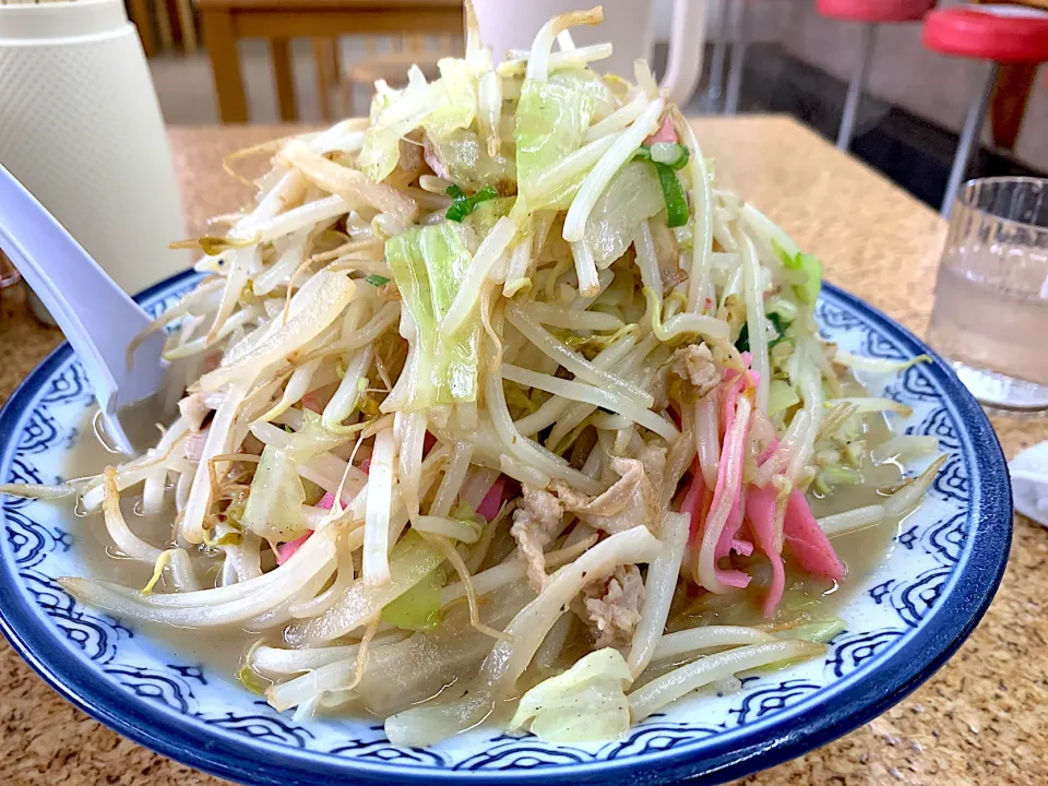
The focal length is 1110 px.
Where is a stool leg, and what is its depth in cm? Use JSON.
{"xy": [968, 140], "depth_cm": 206.2}
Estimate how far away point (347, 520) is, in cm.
69.8
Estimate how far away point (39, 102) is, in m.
0.91
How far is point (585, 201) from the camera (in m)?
0.71
